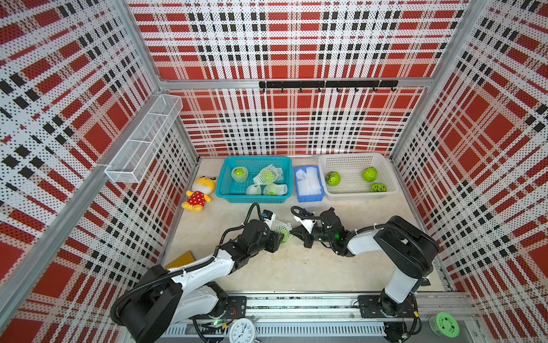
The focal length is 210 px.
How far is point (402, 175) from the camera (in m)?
1.20
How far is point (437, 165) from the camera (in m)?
0.92
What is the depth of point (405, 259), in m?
0.47
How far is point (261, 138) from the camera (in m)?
1.19
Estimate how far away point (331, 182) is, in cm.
104.7
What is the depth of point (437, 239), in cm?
93.3
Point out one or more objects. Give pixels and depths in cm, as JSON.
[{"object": "yellow red plush toy", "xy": [204, 185], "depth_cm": 101.4}, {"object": "teal plastic basket", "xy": [257, 179], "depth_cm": 100.0}, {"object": "white perforated plastic basket", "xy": [356, 185], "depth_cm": 109.8}]
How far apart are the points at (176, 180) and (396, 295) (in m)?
1.06
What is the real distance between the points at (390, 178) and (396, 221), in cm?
53.5
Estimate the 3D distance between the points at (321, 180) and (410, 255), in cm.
56.3
